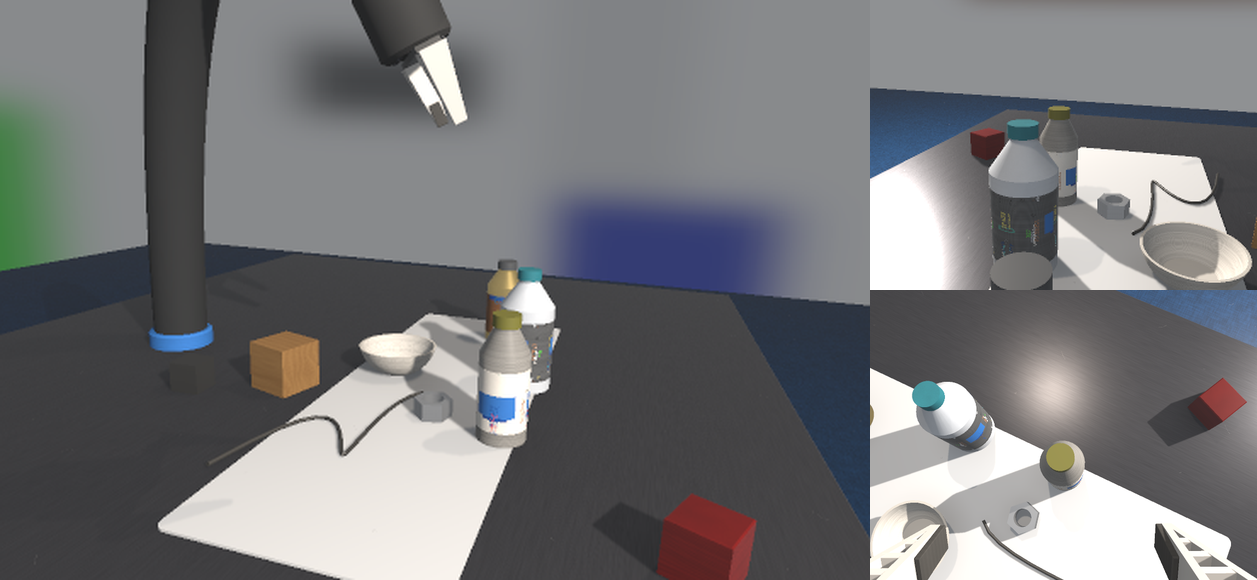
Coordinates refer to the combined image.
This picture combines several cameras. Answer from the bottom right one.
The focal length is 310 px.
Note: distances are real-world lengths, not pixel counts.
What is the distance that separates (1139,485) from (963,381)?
32.1 centimetres

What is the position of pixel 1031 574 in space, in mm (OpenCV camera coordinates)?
(-44, 192, 424)

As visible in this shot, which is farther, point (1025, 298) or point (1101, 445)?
point (1025, 298)

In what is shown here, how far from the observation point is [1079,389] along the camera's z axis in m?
0.49

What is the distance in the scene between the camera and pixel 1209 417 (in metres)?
0.44

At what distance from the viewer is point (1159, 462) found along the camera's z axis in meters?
0.46

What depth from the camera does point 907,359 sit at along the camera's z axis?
513mm

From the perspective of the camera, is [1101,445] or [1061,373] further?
[1061,373]

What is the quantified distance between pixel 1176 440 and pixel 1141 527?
0.14 m

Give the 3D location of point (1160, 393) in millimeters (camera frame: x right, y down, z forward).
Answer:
(154, -65, 481)

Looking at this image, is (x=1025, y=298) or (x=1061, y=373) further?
(x=1025, y=298)

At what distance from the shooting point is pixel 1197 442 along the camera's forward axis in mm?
460

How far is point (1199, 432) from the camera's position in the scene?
46.4 cm

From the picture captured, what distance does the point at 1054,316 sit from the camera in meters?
0.52

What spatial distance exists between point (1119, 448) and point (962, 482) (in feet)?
0.79

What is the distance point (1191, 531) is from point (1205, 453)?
116mm

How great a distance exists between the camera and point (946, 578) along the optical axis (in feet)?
1.40

